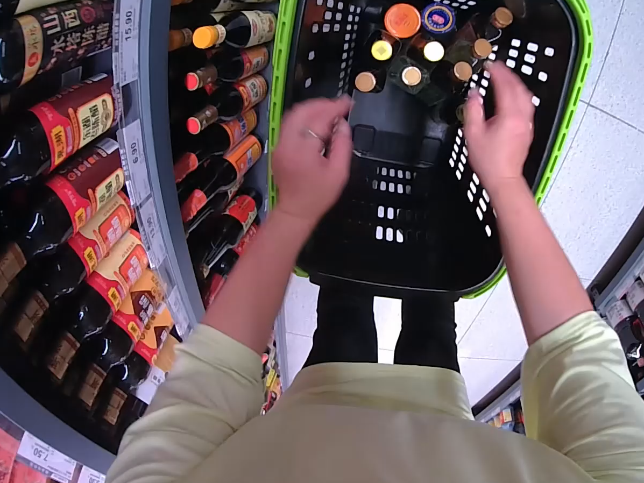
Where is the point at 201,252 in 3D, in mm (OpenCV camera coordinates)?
(-261, 25, 676)

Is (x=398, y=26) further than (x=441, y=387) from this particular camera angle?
Yes

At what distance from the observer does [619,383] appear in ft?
0.568

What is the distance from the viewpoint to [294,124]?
0.309 meters

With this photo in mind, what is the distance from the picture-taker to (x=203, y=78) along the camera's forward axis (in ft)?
1.385

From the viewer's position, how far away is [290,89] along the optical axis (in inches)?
13.77

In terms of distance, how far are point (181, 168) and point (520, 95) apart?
18.99 inches

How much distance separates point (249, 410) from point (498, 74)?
0.438 meters

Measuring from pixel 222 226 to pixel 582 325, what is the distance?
673 millimetres

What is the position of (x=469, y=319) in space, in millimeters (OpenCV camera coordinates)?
(597, 335, 1236)

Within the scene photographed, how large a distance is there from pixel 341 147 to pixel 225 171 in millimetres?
358

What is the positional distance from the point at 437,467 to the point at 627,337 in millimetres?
1146

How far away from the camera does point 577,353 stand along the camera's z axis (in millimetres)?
217

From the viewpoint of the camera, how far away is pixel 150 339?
457 millimetres

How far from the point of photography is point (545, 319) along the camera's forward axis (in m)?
0.265

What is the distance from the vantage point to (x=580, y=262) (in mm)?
954

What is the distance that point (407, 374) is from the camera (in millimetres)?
461

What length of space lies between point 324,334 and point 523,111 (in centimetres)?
48.2

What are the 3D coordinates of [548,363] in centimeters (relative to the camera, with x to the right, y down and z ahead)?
(20.9, 12.4, 24.5)
